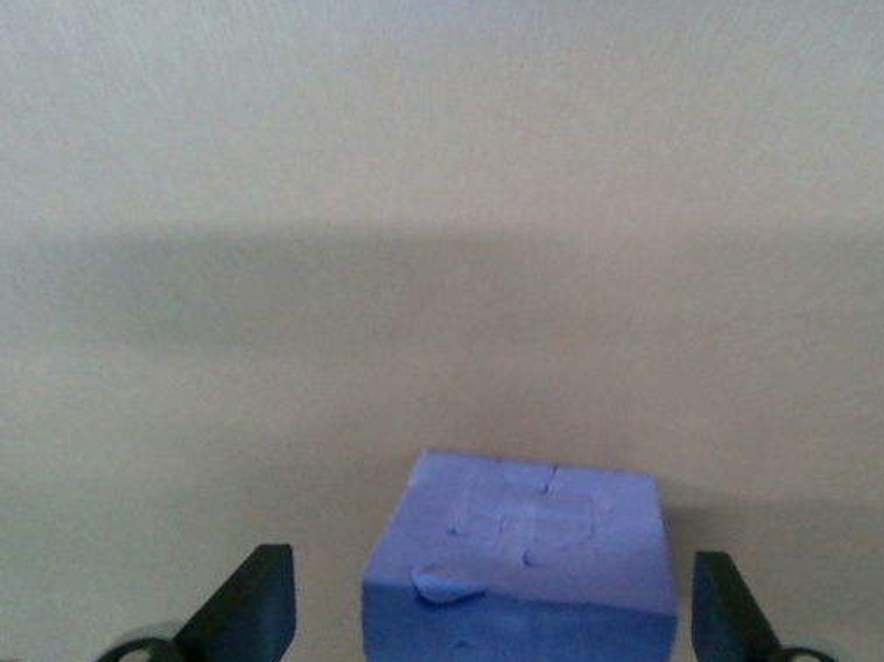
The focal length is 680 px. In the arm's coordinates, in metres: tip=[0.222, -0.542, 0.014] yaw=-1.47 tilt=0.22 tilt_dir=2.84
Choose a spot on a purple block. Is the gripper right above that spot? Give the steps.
Purple block: at (519, 599)
Spot straight below the gripper: (495, 584)
Error right in the image ≈ 0.010 m
Error up in the image ≈ 0.022 m (measured in the arm's xy plane; from this camera angle, the point appears below the landing spot)
Image right, in the arm's axes = (cos(yaw), sin(yaw)) = (cos(-1.47), sin(-1.47)) = (0.101, -0.995)
Image up, in the arm's axes = (-sin(yaw), cos(yaw)) = (0.995, 0.101)
Move = error right × image right + error up × image up = 0.010 × (0.101, -0.995) + 0.022 × (0.995, 0.101) = (0.023, -0.008) m
Goal = tip + move = (0.222, -0.542) + (0.023, -0.008) = (0.245, -0.550) m
Distance to move = √(0.023² + (-0.008)²) = 0.024 m
Lined up (within 0.02 m)? 0.024 ≥ 0.02, so no
